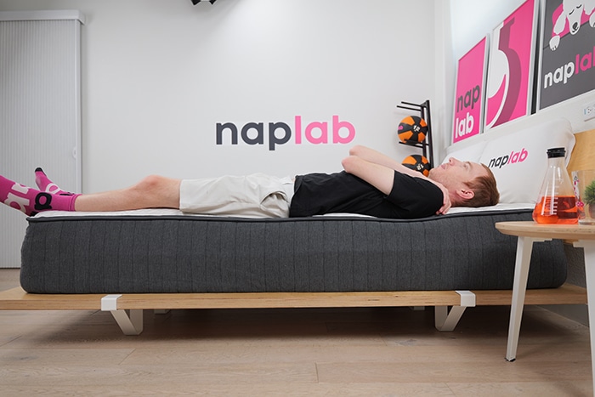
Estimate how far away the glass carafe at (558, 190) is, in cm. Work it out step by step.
Endpoints: (555, 147), (555, 224)
Real size ≈ 22.8 cm
Apparent size = 224 - 147 = 77 px
Focal length ≈ 400 px
Distance from the camera = focal length × real size / apparent size = 400 × 22.8 / 77 = 118.4 cm
